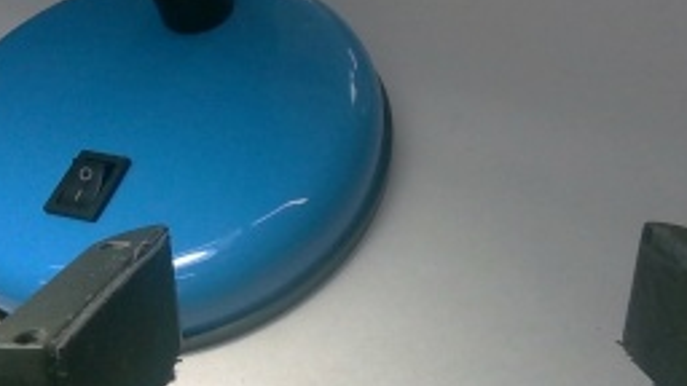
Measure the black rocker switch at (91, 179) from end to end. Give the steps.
True size ≈ 1.9 cm
Opposite edges: (69, 215), (106, 156)
Apparent size = √((106 − 69)² + (215 − 156)²) = 70 px
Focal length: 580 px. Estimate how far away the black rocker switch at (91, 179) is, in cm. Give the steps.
Distance = focal length × true size / apparent size = 580 × 1.9 / 70 = 15.7 cm
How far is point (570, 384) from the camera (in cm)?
14.5
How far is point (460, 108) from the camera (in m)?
0.195
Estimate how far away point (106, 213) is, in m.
0.150
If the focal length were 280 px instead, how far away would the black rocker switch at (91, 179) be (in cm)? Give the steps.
Distance = focal length × true size / apparent size = 280 × 1.9 / 70 = 7.6 cm
